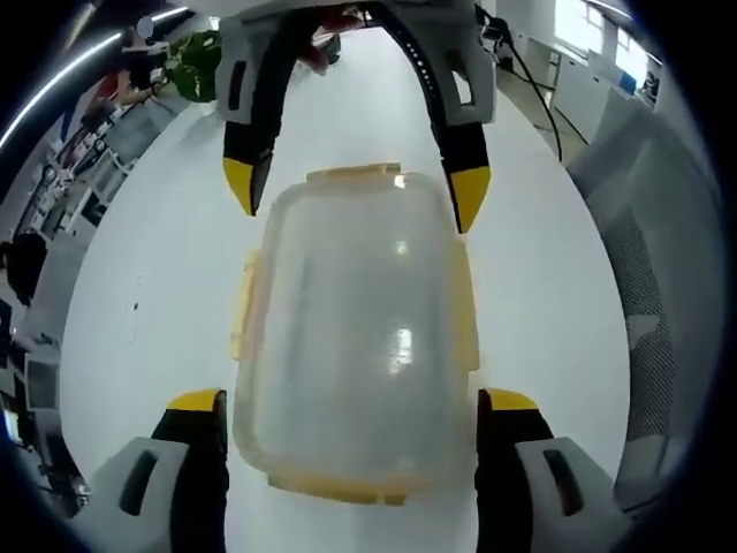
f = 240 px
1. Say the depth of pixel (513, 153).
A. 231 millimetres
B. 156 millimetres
A
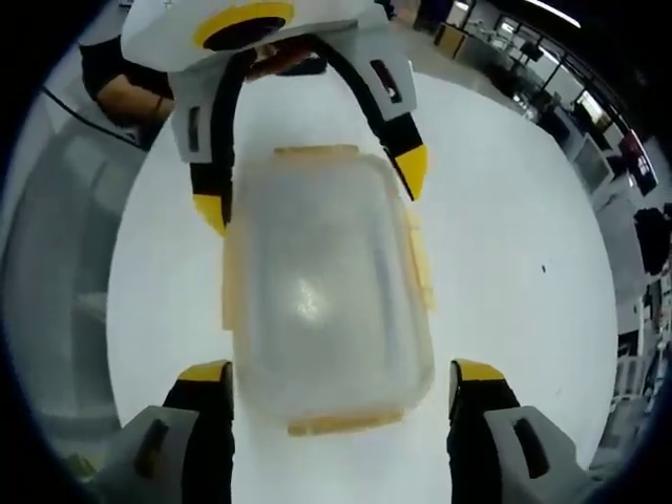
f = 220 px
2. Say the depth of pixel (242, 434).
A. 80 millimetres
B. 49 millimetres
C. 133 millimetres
C
